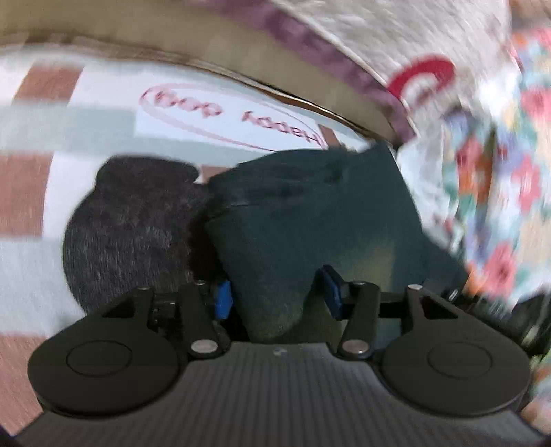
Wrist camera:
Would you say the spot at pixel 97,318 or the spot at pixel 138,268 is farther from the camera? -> spot at pixel 138,268
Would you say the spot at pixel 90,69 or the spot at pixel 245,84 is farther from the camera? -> spot at pixel 245,84
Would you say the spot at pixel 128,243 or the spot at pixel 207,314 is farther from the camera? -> spot at pixel 128,243
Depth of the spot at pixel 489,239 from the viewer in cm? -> 56.2
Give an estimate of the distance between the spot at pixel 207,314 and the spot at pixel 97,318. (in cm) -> 3.8
